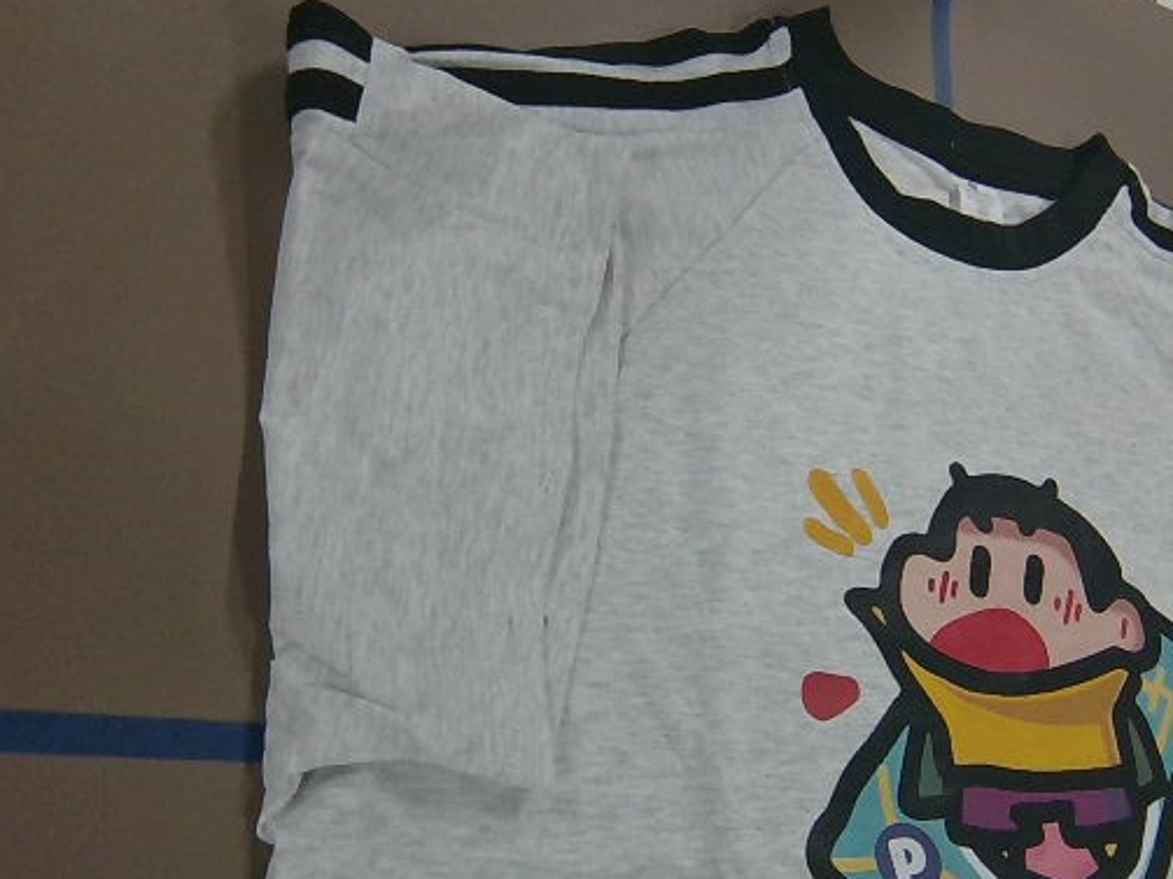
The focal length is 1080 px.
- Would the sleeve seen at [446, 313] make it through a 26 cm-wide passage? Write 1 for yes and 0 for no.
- 1
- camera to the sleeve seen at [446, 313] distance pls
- 33.8 cm
